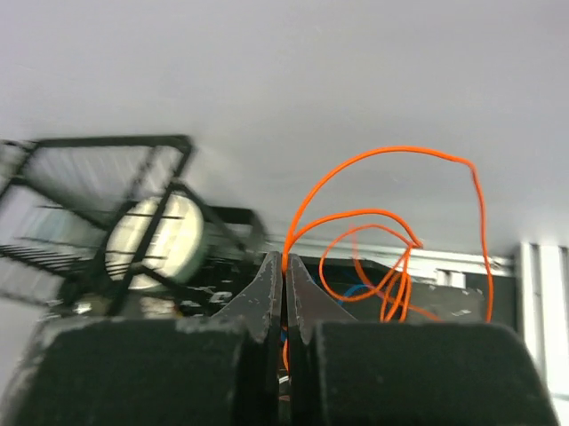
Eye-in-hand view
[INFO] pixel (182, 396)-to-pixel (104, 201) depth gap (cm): 58.8
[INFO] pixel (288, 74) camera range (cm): 27.3
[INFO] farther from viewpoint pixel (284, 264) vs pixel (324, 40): pixel (324, 40)
